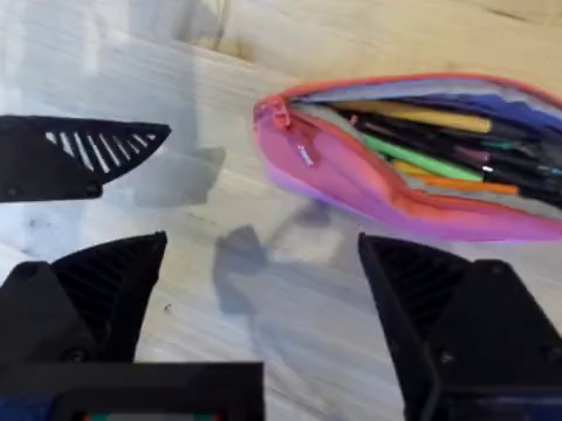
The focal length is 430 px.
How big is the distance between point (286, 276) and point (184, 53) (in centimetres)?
21.0

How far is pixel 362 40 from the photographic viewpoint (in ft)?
1.132

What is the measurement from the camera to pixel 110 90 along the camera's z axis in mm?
374

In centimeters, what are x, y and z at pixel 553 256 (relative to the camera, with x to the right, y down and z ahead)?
(19.9, 3.4, 32.4)

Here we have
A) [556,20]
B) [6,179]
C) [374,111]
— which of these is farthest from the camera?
[556,20]

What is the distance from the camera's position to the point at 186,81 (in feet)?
1.195

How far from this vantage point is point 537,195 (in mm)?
279

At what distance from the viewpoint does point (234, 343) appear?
357 mm

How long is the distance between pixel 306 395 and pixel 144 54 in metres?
0.320

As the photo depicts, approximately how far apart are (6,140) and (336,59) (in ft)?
0.815

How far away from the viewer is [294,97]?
263 mm

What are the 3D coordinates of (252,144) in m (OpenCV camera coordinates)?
(-0.024, -0.055, 0.357)

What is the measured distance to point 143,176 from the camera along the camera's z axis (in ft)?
1.210

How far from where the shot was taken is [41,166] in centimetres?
20.1

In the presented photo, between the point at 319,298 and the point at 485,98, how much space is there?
0.612ft

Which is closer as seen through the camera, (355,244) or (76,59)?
(355,244)

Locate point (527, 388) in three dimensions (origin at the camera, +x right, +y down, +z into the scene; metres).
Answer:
(0.057, 0.041, 0.102)

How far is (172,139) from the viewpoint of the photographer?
1.200 feet

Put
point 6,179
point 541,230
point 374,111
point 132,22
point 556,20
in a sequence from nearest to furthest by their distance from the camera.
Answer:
point 6,179 < point 541,230 < point 374,111 < point 556,20 < point 132,22

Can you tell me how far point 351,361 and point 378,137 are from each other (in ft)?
0.580

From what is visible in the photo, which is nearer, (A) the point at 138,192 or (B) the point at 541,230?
(B) the point at 541,230

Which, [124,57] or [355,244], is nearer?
[355,244]

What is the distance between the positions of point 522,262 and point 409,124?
0.449 feet
